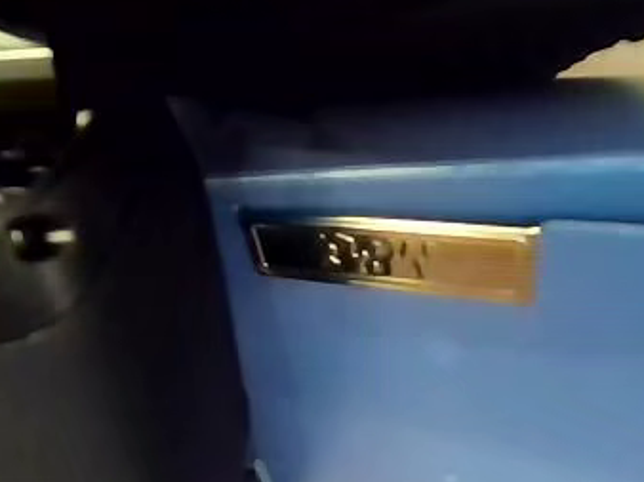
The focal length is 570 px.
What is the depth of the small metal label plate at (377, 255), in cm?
6.4
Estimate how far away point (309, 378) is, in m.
0.08
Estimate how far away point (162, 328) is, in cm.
6.0
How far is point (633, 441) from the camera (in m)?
0.06
